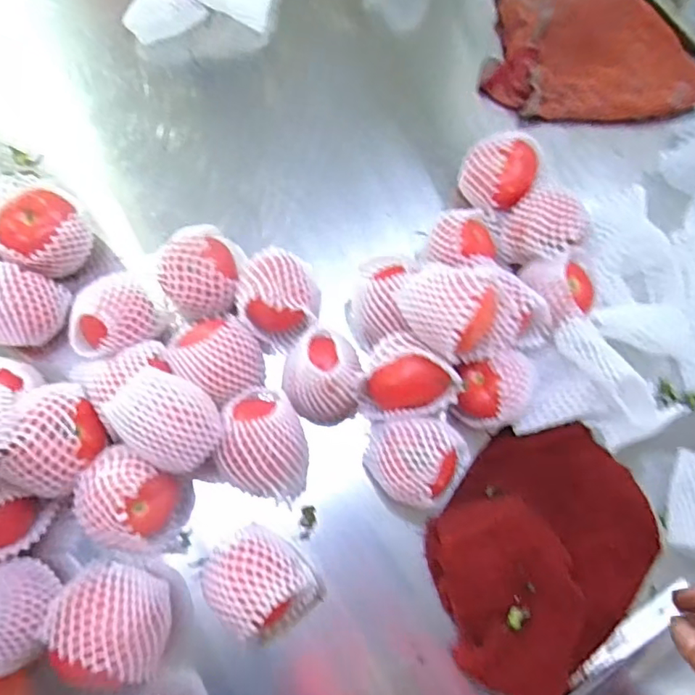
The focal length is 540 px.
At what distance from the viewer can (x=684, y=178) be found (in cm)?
56.9

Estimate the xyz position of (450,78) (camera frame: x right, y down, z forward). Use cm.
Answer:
(12.6, -32.7, 65.1)

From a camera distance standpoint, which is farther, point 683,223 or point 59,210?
point 683,223

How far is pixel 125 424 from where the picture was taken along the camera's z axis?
41.9cm

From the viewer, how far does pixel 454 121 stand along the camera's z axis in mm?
623

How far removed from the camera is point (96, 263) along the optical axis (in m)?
0.55

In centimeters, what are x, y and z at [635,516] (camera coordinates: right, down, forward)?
(25.1, 14.8, 46.7)

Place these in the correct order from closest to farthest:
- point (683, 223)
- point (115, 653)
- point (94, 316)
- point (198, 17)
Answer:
point (115, 653) < point (94, 316) < point (683, 223) < point (198, 17)

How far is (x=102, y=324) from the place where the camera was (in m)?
0.47

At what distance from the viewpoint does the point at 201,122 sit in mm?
608

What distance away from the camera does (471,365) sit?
48.7 centimetres

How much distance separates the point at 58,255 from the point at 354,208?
0.29 metres

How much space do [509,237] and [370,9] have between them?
1.279 feet

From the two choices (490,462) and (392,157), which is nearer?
(490,462)

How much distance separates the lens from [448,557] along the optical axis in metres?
0.45

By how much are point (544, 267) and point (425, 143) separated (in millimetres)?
219

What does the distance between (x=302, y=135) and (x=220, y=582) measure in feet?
1.54

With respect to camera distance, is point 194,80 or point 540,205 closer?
point 540,205

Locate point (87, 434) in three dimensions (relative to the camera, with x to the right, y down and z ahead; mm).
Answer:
(-220, 73, 454)

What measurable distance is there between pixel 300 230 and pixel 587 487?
0.38m

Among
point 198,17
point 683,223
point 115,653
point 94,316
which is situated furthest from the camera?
point 198,17

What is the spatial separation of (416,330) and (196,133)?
0.35 meters

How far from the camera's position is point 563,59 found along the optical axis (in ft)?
2.15
